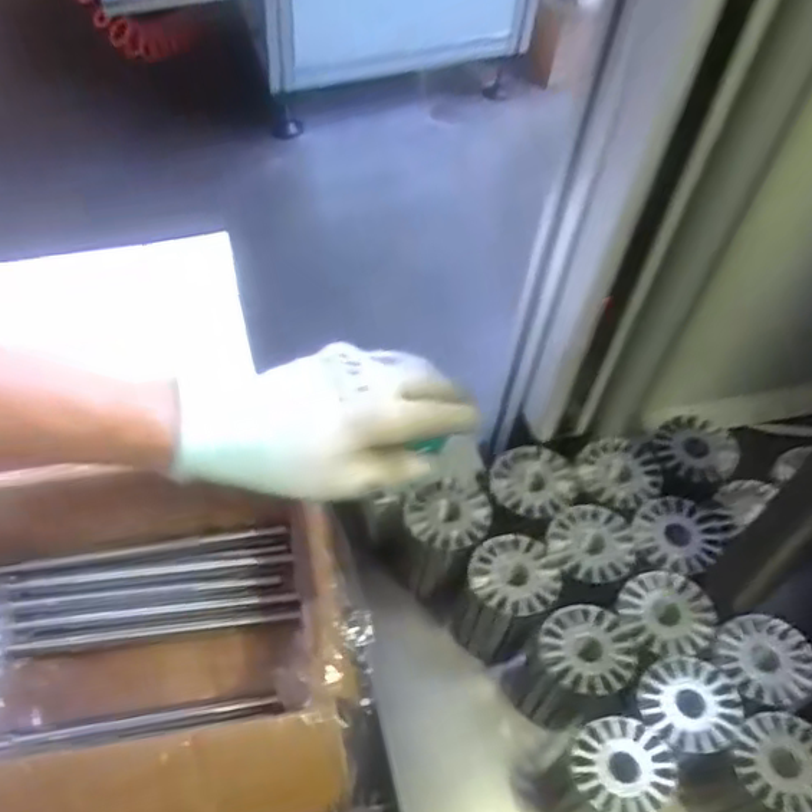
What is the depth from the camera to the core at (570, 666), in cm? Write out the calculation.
Opposite edges: (620, 615), (529, 720)
True size across the line of sight ≈ 8.4 cm
Size in pixels = √((620 - 529)² + (720 - 615)²) = 139 px
Focal length ≈ 810 px
Distance from the camera = focal length · true size / size in pixels = 810 · 8.4 / 139 = 48.9 cm
